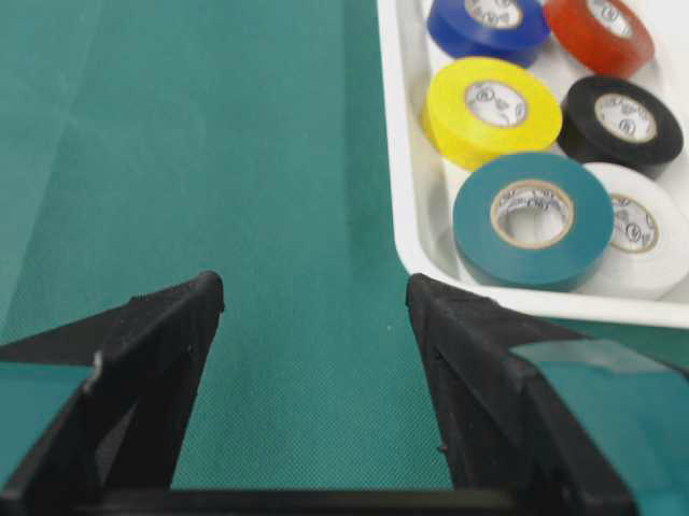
Please work out how wide the teal roll at 532,217 is. I need it in cm.
=> 7.1
Which has more distance from the camera: the blue tape at 463,32 or the white roll at 644,262?
=> blue tape
What distance separates the white roll at 644,262 from the teal roll at 532,217, in cm?
=> 5.6
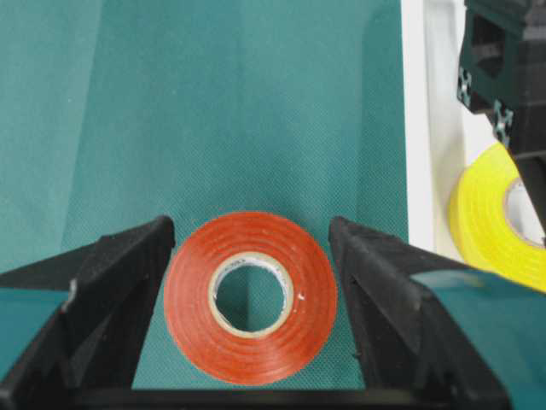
Please work out how wide the red roll is. I need it in cm.
=> 7.4
What distance separates the yellow tape at 486,239 from the red roll at 234,241, in cm?
=> 11.1
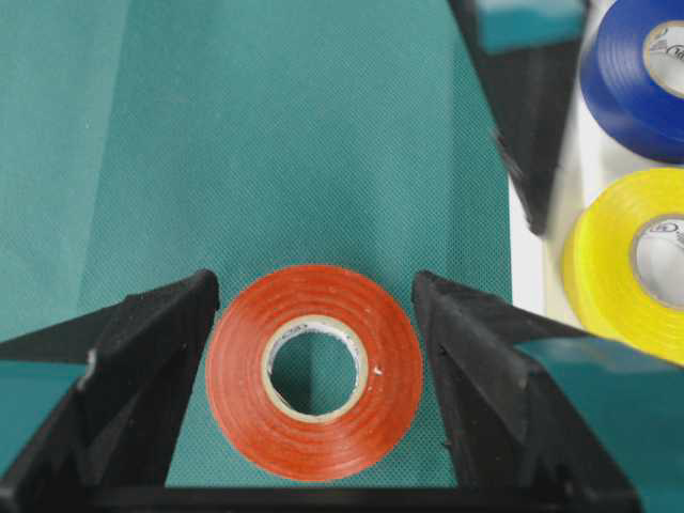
What distance separates the red roll at 336,301 from the yellow tape at 611,304, in cm?
=> 9.7
